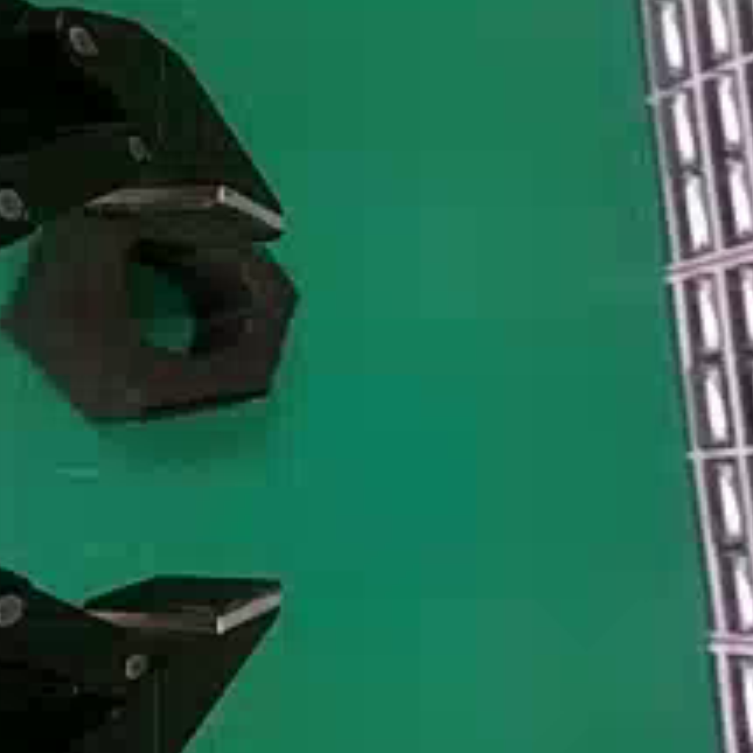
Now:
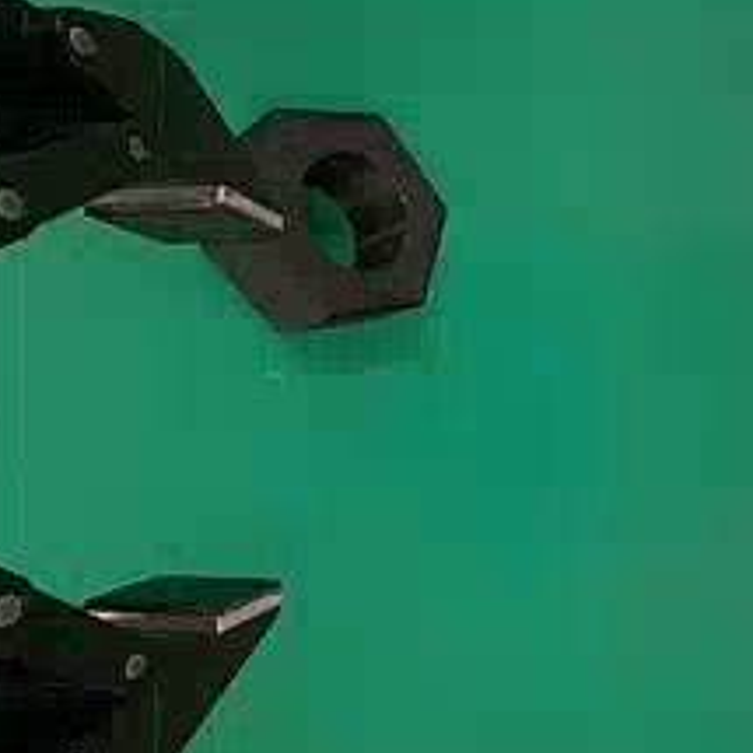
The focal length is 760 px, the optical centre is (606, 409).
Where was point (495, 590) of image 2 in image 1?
[347, 707]
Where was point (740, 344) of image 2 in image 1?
[617, 433]
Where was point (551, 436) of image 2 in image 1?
[415, 532]
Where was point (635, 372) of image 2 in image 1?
[508, 463]
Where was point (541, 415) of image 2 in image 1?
[403, 510]
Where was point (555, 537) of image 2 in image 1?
[417, 643]
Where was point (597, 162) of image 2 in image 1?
[469, 249]
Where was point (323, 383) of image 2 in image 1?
[148, 479]
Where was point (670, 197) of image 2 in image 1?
[545, 286]
